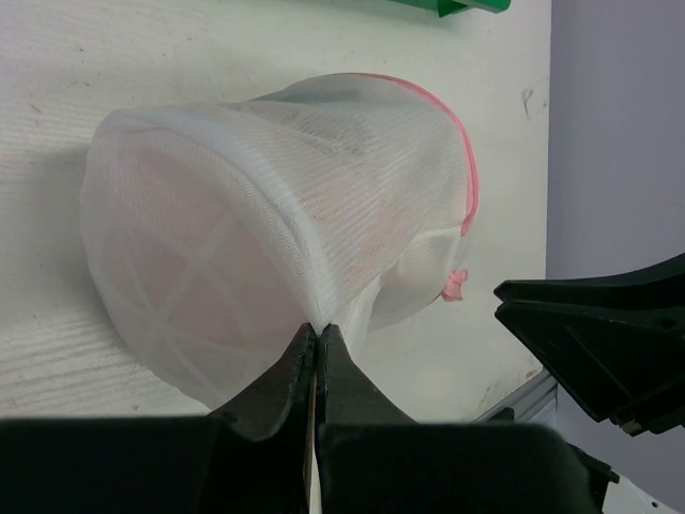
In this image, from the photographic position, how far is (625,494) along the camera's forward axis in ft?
1.408

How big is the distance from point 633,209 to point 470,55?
38.0cm

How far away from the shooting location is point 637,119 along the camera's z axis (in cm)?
63.8

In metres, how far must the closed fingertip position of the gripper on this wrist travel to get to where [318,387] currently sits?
0.055

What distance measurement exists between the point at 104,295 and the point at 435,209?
175mm

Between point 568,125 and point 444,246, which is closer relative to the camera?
point 444,246

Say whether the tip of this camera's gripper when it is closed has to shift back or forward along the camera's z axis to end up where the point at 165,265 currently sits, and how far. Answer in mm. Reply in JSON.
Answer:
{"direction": "forward", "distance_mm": 32}

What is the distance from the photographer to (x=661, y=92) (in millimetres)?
616

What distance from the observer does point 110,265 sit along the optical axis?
0.201m

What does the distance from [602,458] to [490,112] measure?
628 millimetres

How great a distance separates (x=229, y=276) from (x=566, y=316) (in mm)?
182

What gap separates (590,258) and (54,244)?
2.441 ft

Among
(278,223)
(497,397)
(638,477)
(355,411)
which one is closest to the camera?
(355,411)

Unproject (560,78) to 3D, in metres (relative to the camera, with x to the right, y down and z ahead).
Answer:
(0.359, -0.309, 0.703)

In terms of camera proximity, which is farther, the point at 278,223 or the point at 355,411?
the point at 278,223

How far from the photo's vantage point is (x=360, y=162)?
0.167 m

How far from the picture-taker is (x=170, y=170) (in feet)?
0.535

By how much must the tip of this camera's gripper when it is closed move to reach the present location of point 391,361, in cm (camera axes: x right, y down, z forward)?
(5.0, 7.8, 27.3)

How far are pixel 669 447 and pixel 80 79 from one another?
0.881m

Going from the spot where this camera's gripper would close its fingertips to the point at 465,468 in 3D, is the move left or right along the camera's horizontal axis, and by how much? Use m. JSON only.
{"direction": "right", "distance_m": 0.017}

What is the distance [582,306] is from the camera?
0.231 meters

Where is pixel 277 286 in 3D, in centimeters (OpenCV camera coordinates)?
(-2.5, 0.9, 14.7)

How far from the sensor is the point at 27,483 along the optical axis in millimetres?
30

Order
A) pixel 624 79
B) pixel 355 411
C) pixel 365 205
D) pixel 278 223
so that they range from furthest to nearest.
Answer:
pixel 624 79, pixel 365 205, pixel 278 223, pixel 355 411

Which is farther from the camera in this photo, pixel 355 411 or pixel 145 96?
pixel 145 96

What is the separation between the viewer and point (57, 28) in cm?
21.2

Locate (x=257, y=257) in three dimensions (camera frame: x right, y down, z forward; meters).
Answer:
(-0.033, -0.001, 0.149)
